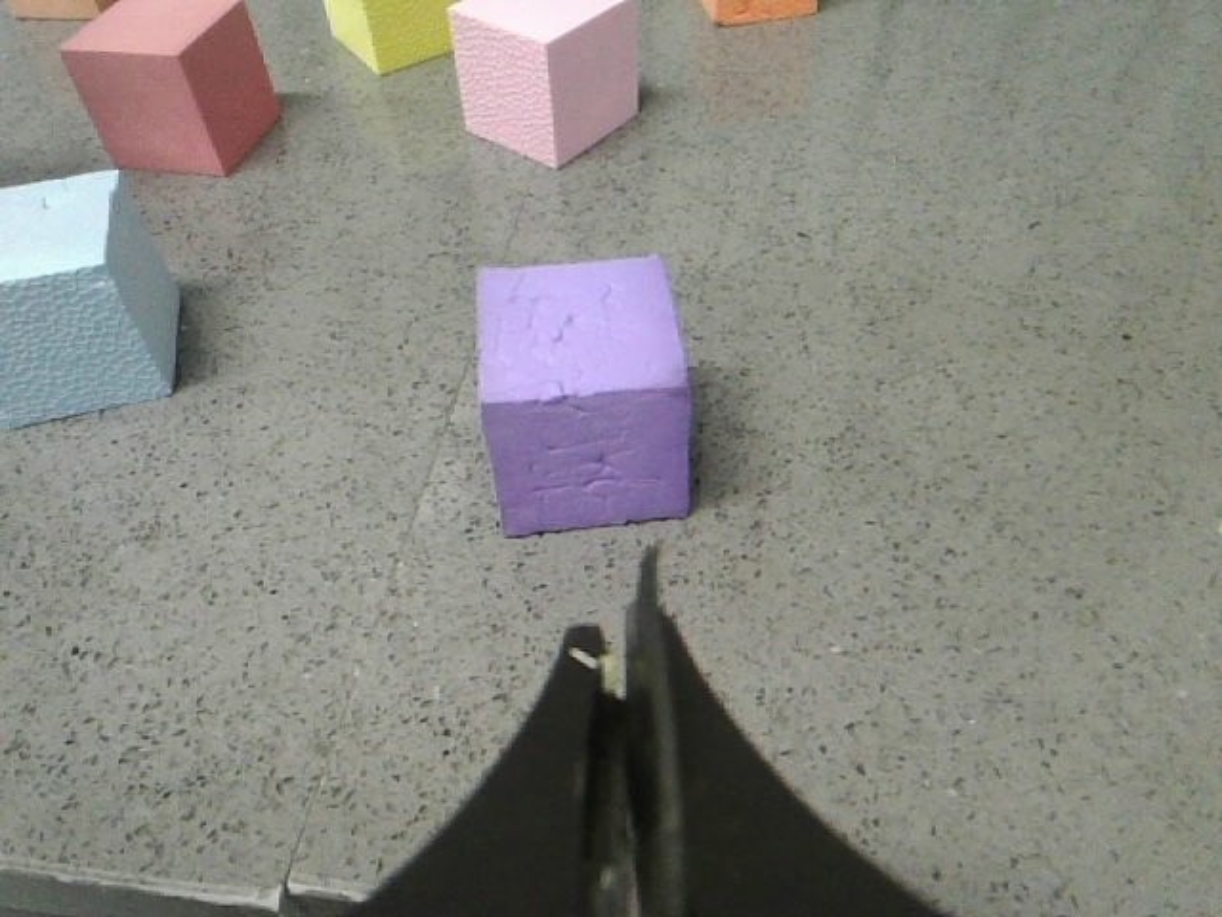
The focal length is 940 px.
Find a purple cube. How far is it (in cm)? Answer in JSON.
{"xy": [583, 363], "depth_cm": 26.1}
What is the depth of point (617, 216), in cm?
41.1
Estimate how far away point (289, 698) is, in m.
0.261
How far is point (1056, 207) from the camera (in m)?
0.399
